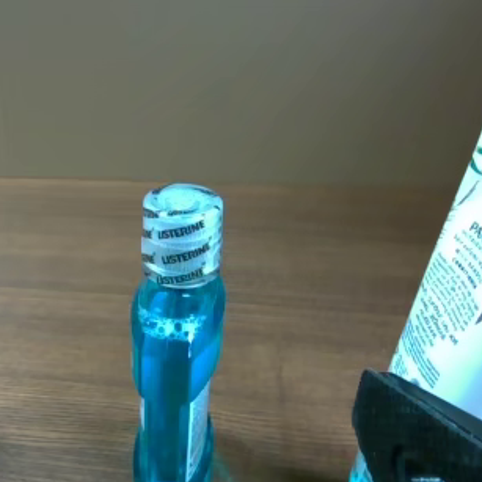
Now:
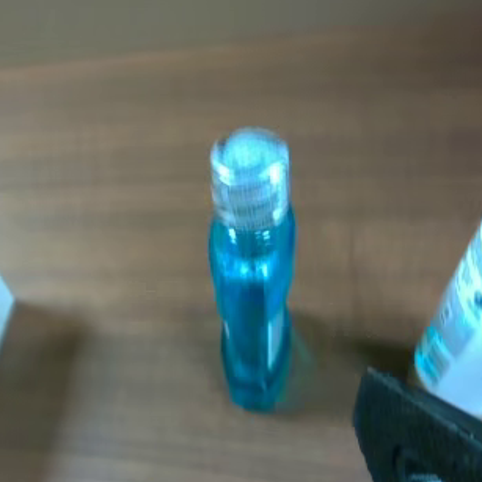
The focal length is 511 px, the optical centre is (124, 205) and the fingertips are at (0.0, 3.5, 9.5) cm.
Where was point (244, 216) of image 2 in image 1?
[173, 263]
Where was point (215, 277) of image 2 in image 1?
[136, 338]
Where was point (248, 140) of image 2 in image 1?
[183, 189]
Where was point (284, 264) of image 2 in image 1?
[211, 334]
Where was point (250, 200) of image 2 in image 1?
[181, 245]
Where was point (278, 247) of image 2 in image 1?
[205, 312]
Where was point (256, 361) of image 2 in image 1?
[173, 467]
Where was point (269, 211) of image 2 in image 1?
[199, 264]
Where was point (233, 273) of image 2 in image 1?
[155, 332]
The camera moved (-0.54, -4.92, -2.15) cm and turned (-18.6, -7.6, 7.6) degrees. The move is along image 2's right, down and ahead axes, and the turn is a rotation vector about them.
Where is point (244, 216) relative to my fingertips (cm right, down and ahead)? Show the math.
Same point in image 1: (173, 263)
Lens distortion: small
With the camera's turn undone = (173, 263) rotated by (18.6, 7.6, -7.6) degrees = (241, 83)
Disparity in y = 83 - 216 = -133 px
Pixels from centre = 83 - 205 = -122 px
Depth = (focal length × move down - pixels from centre × move ahead) / disparity = (511 × (-4.92) - (-122) × (-2.15)) / (-133) = (-2514.12 - 262.3) / (-133) = -2776.42 / (-133) = 20.9 cm
Right of the camera = (x - centre x) × depth / focal length = (244 - 124) × 20.9 / 511 = 4.9 cm
Down from the camera = (y - centre y) × depth / focal length = (216 - 205) × 20.9 / 511 = 0.4 cm
Offset = (right, down, depth) - fingertips = (4.9, 0.4, 20.9) - (0.0, 3.5, 9.5) = (4.9, -3.1, 11.4) cm
Would closing now pinch that exact spot? no
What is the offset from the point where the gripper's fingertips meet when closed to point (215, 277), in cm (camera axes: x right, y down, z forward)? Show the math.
Same point in image 1: (136, 338)
Lens distortion: small
With the camera's turn undone = (136, 338) rotated by (18.6, 7.6, -7.6) degrees = (210, 163)
Disparity in y = 163 - 277 = -114 px
Pixels from centre = 163 - 205 = -42 px
Depth = (focal length × move down - pixels from centre × move ahead) / disparity = (511 × (-4.92) - (-42) × (-2.15)) / (-114) = (-2514.12 - 90.3) / (-114) = -2604.42 / (-114) = 22.8 cm
Right of the camera = (x - centre x) × depth / focal length = (215 - 124) × 22.8 / 511 = 4.1 cm
Down from the camera = (y - centre y) × depth / focal length = (277 - 205) × 22.8 / 511 = 3.2 cm
Offset = (right, down, depth) - fingertips = (4.1, 3.2, 22.8) - (0.0, 3.5, 9.5) = (4.1, -0.3, 13.3) cm
Would closing now pinch that exact spot? no
